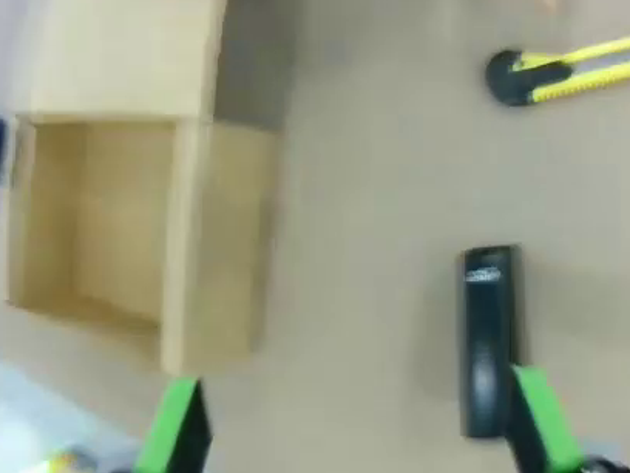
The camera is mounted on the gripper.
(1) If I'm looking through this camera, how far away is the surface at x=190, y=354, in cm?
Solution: 38.1
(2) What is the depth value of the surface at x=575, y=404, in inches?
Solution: 13.0
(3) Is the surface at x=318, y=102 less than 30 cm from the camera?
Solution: No
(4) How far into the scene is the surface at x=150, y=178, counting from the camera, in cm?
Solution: 49.3
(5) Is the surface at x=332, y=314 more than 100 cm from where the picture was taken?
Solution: No
